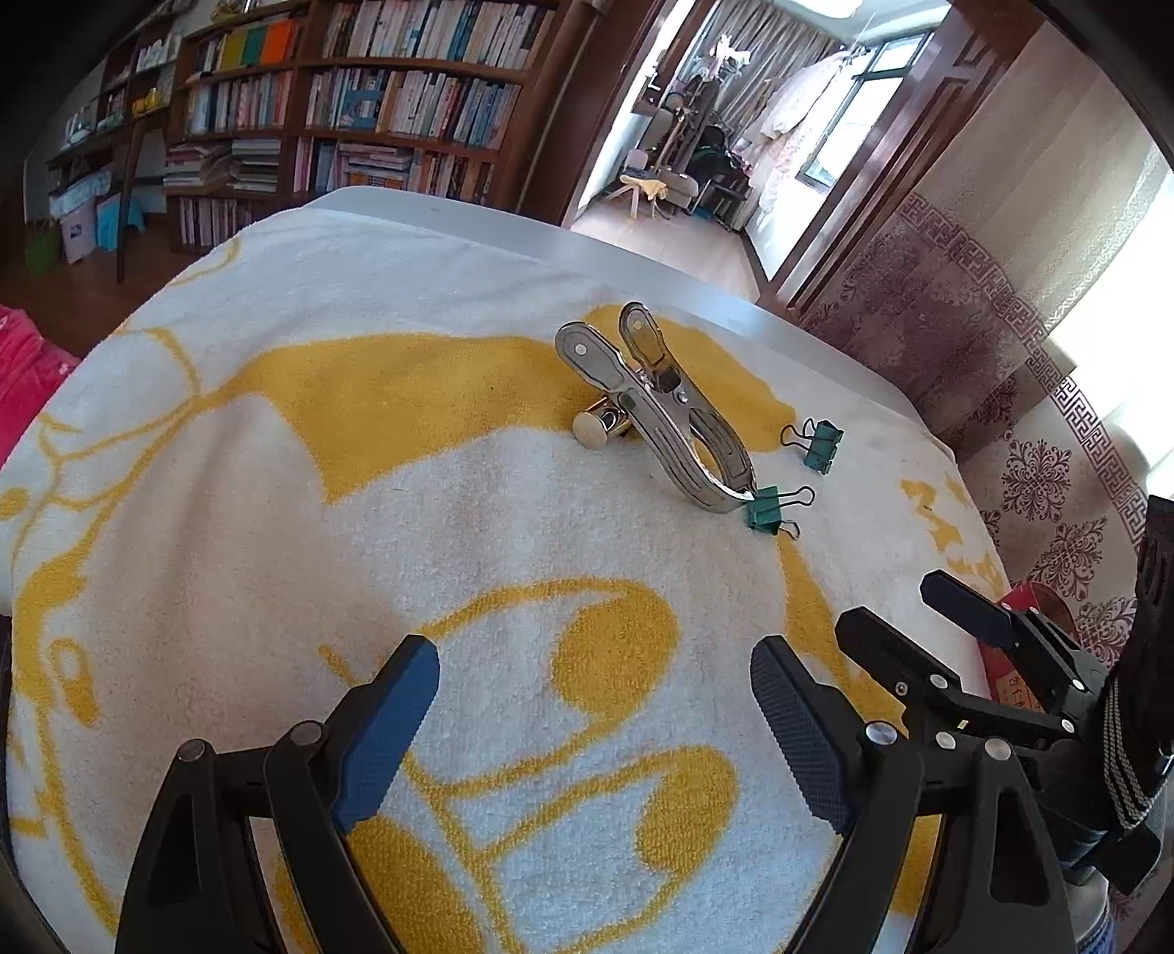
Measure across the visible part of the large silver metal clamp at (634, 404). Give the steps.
Actual span ≈ 10.7 cm
Edge pixels: (574, 321), (711, 511)
Span in pixels = √((711 - 574)² + (511 - 321)²) = 234 px
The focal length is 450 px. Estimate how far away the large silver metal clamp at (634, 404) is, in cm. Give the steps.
Depth = focal length × actual span / span in pixels = 450 × 10.7 / 234 = 20.6 cm
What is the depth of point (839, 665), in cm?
18.2
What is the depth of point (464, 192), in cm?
100.3
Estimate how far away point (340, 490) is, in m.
0.15
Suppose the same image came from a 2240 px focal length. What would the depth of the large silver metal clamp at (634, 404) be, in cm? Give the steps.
Depth = focal length × actual span / span in pixels = 2240 × 10.7 / 234 = 102.4 cm
